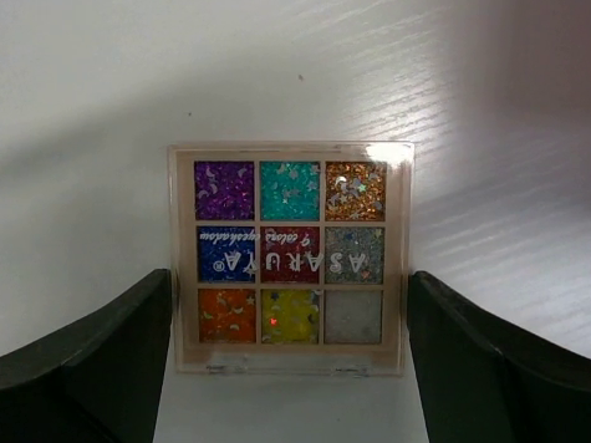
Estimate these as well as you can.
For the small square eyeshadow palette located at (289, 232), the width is 2.7 in.
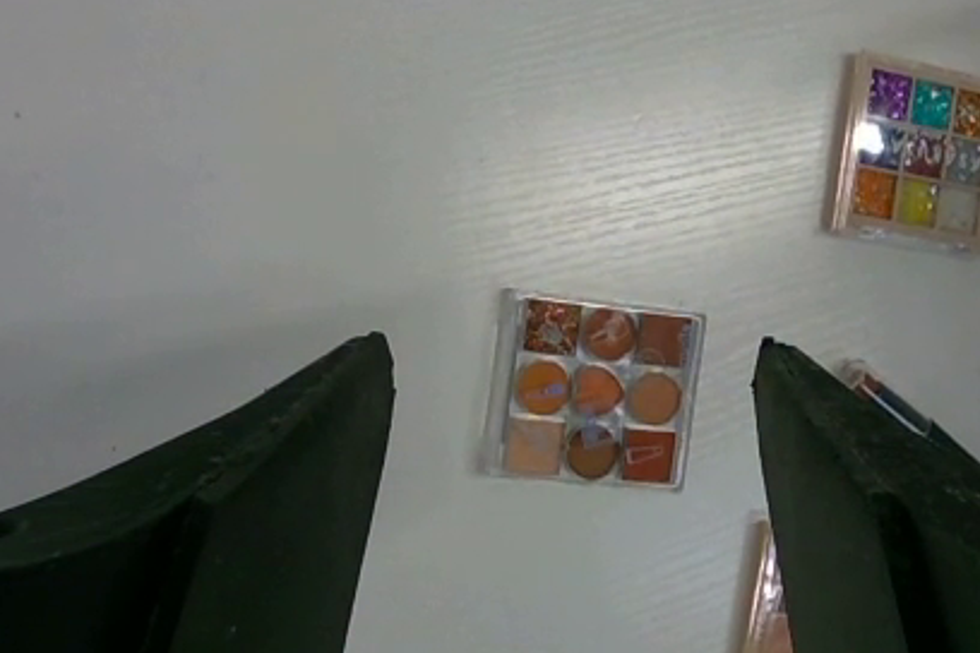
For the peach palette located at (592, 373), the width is 2.8 in.
